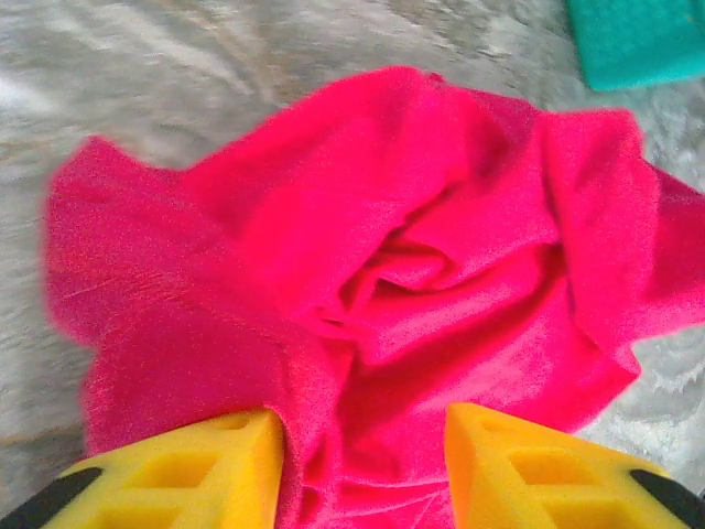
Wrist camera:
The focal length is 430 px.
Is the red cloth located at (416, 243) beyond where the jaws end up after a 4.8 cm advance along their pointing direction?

yep

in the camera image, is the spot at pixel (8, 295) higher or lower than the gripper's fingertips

higher

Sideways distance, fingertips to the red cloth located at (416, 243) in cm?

right: 2.3

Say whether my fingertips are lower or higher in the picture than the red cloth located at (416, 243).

lower

